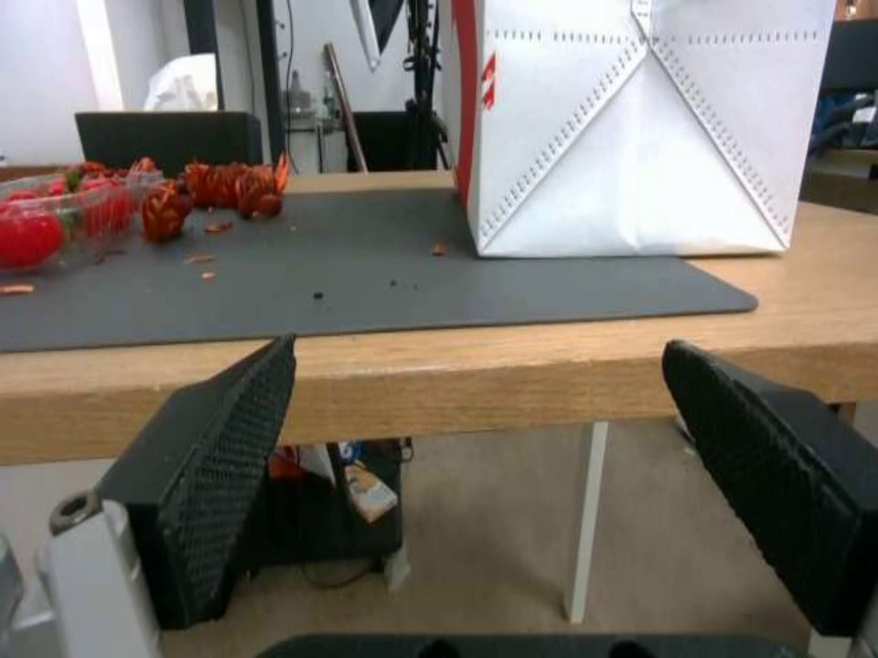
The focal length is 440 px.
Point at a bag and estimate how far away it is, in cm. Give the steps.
Position in the image: (640, 137)
Edge pixels: (477, 128), (809, 128)
Size in the image = 809 - 477 = 332 px
Physical size ≈ 19.8 cm
Depth = focal length * physical size / size in the image = 440 * 19.8 / 332 = 26.2 cm
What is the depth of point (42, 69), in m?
0.661
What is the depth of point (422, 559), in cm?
115.2
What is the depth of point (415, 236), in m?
0.334
